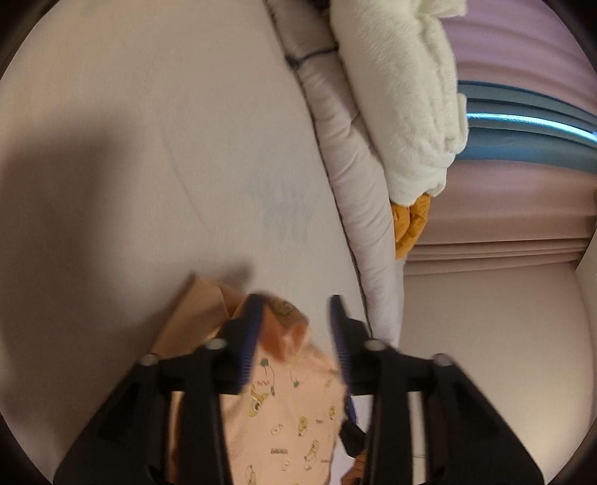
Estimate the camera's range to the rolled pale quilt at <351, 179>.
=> About 30.9 centimetres.
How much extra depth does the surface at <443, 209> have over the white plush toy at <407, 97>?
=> That's about 86.8 centimetres.
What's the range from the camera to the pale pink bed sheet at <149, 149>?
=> 9.0 centimetres, roughly.
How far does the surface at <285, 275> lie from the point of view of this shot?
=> Maybe 20.7 centimetres.
